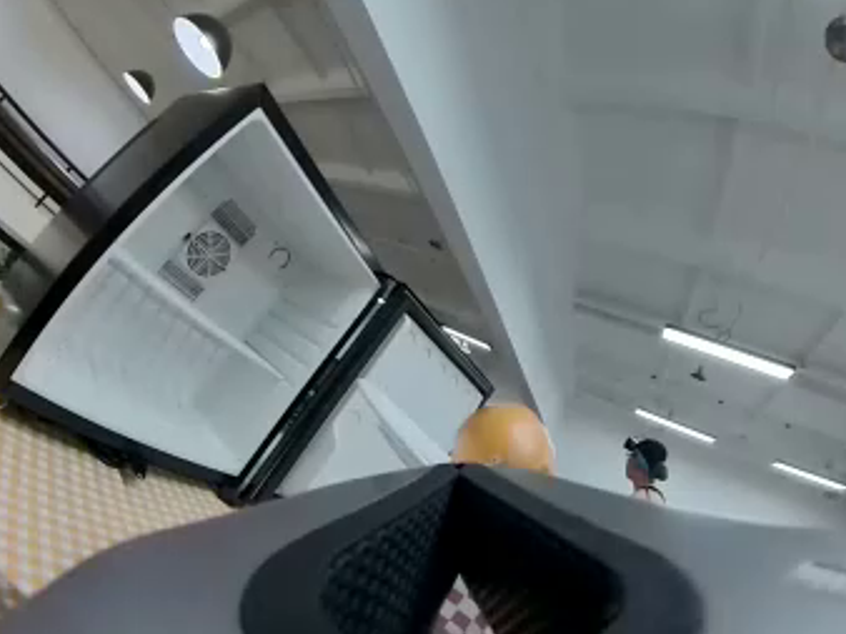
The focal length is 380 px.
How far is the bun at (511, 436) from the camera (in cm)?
23.7
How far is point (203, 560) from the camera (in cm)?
5.4
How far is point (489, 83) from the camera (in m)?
2.080
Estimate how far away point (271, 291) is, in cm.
73.4
